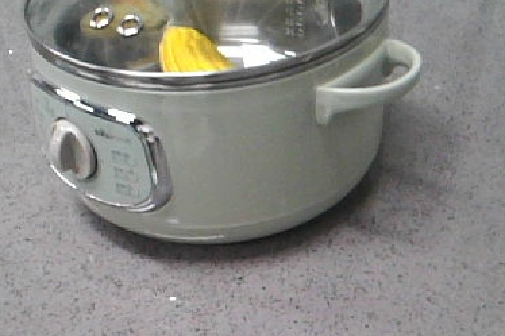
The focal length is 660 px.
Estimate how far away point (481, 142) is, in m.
0.532
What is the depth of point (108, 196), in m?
0.421
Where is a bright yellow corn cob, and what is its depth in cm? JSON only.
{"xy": [187, 50], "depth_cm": 48.2}
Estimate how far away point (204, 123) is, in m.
0.372
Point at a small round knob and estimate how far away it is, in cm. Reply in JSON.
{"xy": [73, 161], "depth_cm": 41.5}
